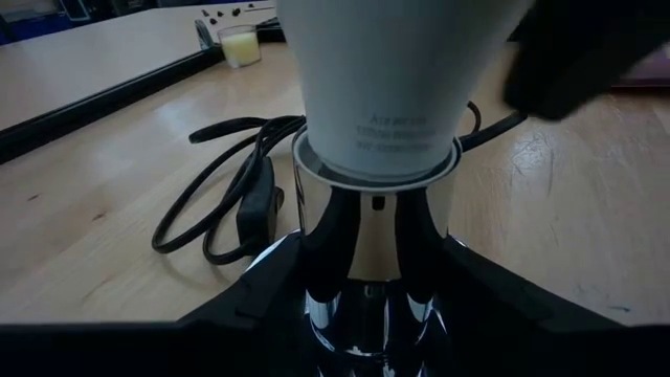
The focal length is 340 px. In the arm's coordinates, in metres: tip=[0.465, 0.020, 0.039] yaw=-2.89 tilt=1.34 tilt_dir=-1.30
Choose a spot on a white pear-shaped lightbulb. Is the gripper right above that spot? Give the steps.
White pear-shaped lightbulb: pixel (394, 56)
Going straight down, the gripper lands at: (369, 323)
Offset right in the image ≈ 0.004 m
Offset up in the image ≈ -0.024 m, after correcting for the viewing angle (in raw pixels, the point is above the landing spot)
Image right, in the arm's axes = (cos(yaw), sin(yaw)) = (cos(-2.89), sin(-2.89)) = (-0.969, -0.249)
Image up, in the arm's axes = (-sin(yaw), cos(yaw)) = (0.249, -0.969)
Move = offset right × image right + offset up × image up = 0.004 × (-0.969, -0.249) + (-0.024) × (0.249, -0.969) = (-0.010, 0.022) m
Goal = tip + move = (0.465, 0.020) + (-0.010, 0.022) = (0.455, 0.042) m
Length of the move = √((-0.010)² + 0.022²) = 0.024 m
Lined up (within 0.02 m)? 0.024 ≥ 0.02, so no
